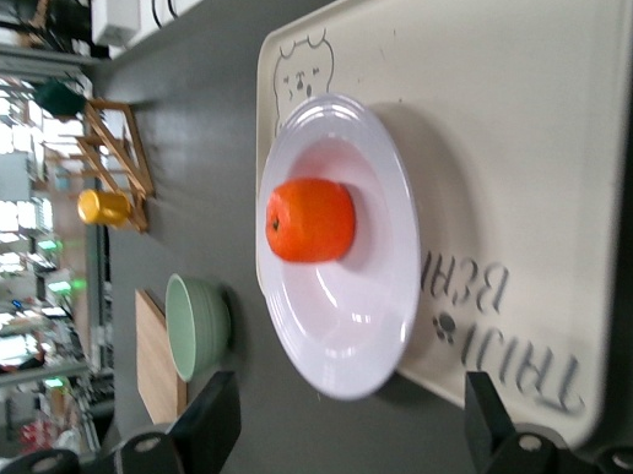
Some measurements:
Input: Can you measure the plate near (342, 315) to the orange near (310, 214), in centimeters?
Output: 9.9 centimeters
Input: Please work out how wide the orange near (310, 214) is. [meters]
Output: 0.068 meters
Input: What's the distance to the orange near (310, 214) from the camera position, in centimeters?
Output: 34.5 centimeters
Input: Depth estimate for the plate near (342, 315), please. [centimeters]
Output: 39.6 centimeters
